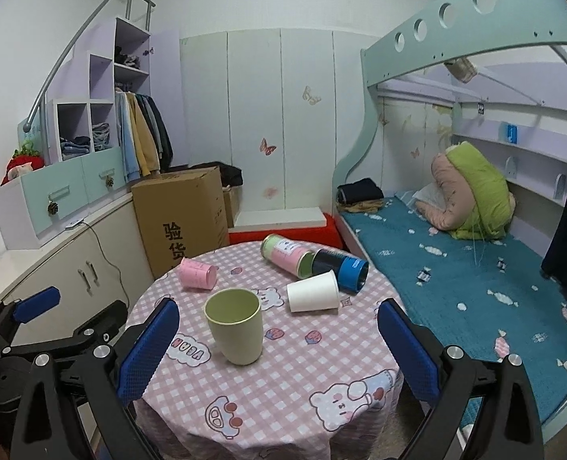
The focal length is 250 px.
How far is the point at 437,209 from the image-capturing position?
4.634ft

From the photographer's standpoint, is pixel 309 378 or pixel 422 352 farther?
pixel 309 378

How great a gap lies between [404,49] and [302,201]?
134.8 centimetres

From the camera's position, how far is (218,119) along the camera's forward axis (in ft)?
5.453

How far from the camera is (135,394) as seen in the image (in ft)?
0.206

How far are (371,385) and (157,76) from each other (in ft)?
6.752

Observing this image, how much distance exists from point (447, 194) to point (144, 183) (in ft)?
5.890

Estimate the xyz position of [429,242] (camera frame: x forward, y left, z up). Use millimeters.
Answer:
(1229, -825, -70)

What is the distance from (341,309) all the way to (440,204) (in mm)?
1370

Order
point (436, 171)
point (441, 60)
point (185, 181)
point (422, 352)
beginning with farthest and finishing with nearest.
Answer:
point (436, 171) → point (185, 181) → point (441, 60) → point (422, 352)

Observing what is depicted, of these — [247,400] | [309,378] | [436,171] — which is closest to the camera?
[247,400]

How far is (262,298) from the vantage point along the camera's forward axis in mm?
494

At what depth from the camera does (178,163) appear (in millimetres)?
1714

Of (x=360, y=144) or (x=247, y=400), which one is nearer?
(x=247, y=400)

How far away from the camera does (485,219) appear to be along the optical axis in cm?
110.2

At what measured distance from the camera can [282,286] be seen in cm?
52.8

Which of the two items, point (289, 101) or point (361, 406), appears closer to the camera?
point (361, 406)

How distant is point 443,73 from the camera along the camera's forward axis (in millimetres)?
1486

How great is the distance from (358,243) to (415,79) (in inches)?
45.20

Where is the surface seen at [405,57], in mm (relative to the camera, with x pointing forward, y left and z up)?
(945, -644, 903)

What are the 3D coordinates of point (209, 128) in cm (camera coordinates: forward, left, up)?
(168.6, 54.8, 76.1)

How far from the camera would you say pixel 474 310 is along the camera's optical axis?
699 mm

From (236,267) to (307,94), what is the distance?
1.519m
